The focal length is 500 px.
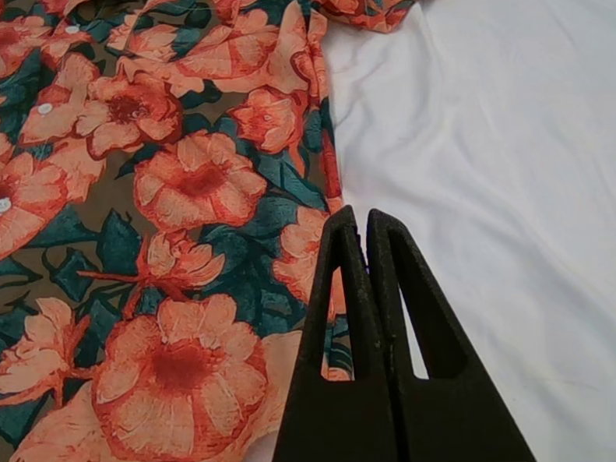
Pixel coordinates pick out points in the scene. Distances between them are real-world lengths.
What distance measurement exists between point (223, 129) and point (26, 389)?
0.735 feet

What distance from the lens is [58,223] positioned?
1.204 feet

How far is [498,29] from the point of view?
0.445 metres

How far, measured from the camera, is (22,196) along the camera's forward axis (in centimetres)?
38.4

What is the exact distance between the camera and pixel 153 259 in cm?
34.5

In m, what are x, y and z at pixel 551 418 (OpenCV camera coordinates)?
(0.135, 0.104, 0.269)

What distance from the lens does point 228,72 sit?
1.443 ft

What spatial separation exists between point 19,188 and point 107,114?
90 mm

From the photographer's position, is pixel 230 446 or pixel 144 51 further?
pixel 144 51

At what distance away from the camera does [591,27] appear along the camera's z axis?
0.441 m

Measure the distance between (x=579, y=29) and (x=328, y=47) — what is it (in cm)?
22.4

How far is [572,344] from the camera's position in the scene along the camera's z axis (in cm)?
28.8

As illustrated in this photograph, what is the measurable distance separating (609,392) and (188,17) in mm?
469

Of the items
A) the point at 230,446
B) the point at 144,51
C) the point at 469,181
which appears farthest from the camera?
the point at 144,51

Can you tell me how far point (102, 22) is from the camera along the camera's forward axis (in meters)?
0.488

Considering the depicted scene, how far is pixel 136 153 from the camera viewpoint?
15.57 inches

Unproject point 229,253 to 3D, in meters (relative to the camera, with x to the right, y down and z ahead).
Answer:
(-0.052, 0.015, 0.339)

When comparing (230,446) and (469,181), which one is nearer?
(230,446)

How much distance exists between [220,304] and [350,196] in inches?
4.70

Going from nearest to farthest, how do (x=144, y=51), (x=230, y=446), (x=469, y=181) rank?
(x=230, y=446), (x=469, y=181), (x=144, y=51)

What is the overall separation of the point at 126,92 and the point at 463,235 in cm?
30.0

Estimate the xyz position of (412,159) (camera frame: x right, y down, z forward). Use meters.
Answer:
(0.078, -0.053, 0.372)

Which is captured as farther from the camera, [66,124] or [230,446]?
[66,124]
